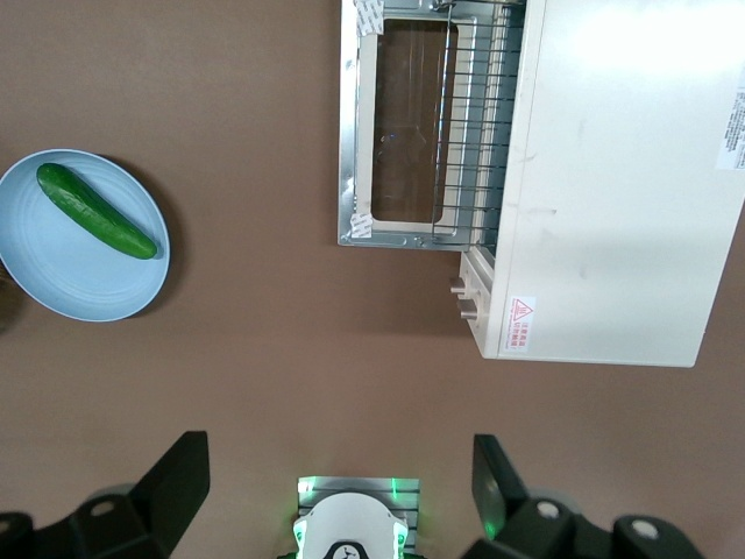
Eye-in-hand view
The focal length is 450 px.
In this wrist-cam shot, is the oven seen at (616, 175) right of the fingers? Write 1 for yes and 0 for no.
1
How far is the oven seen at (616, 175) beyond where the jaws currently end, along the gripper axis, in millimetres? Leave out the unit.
223
